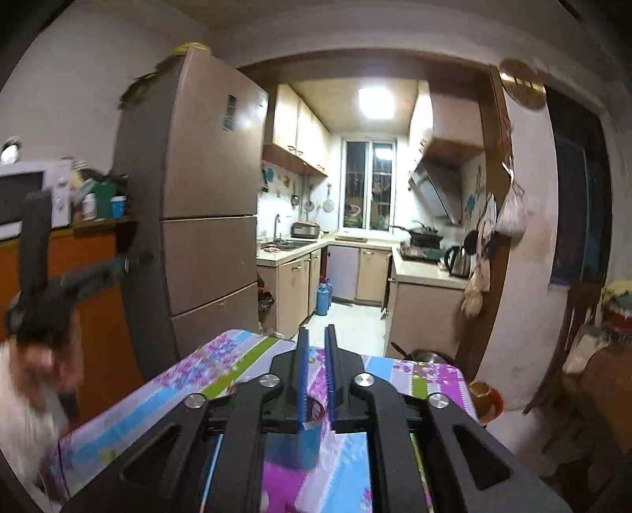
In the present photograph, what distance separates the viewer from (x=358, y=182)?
327.7 cm

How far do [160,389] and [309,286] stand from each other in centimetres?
198.0

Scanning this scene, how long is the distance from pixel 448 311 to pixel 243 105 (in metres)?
1.621

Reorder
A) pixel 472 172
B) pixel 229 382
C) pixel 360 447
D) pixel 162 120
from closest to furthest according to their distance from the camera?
1. pixel 360 447
2. pixel 229 382
3. pixel 162 120
4. pixel 472 172

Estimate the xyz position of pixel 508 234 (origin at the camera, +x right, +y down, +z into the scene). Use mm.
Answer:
(937, -166, 897)

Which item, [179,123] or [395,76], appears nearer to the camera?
[179,123]

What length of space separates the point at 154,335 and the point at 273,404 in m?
1.031

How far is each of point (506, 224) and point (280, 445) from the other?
122.6 centimetres

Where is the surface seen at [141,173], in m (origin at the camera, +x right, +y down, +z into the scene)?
(-0.676, -0.375, 0.715)

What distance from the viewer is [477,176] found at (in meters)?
1.330

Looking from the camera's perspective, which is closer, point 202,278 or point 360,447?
point 360,447

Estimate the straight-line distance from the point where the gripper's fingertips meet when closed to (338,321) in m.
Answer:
2.519

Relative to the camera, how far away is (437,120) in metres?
1.152

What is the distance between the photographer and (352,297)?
119.73 inches

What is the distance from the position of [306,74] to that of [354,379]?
5.722ft

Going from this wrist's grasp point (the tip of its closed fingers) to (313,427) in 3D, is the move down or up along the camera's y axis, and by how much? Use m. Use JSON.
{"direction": "down", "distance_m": 0.176}

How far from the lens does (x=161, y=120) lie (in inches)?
24.97

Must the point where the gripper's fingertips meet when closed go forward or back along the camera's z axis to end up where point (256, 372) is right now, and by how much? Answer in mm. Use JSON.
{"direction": "forward", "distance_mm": 449}

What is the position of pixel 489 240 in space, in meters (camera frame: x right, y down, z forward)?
(0.921, -0.149, 1.037)

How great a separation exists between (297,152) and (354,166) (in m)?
1.406

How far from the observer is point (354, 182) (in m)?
3.288

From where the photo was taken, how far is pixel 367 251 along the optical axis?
9.387 feet

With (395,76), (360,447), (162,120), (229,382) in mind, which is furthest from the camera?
(395,76)

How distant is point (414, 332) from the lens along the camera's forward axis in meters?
1.467

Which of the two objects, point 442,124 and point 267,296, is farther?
point 267,296

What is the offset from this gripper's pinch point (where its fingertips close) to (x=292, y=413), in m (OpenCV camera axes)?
(-0.008, 0.009, -0.062)

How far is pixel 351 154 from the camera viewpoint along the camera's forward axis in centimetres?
318.1
